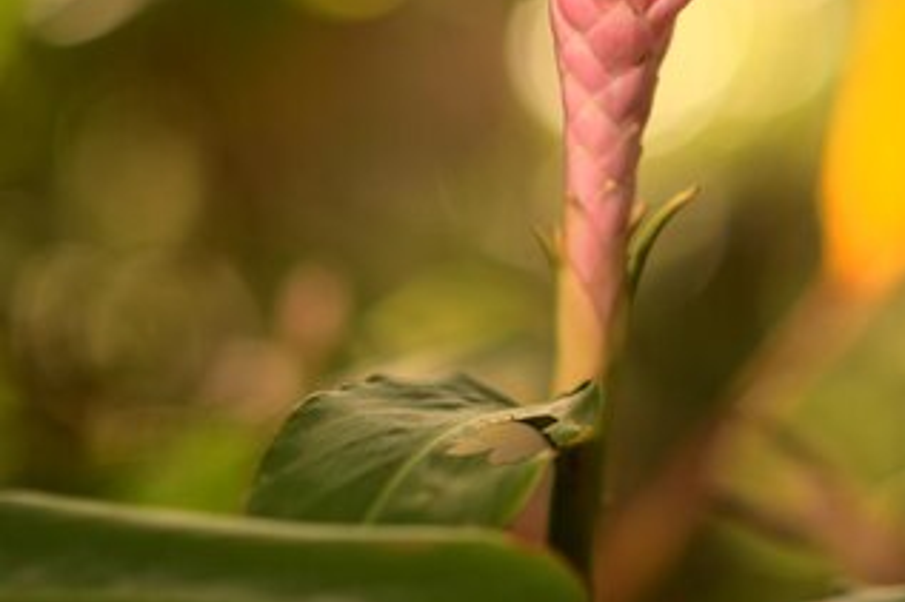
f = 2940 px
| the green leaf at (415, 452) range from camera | 62.1 cm |
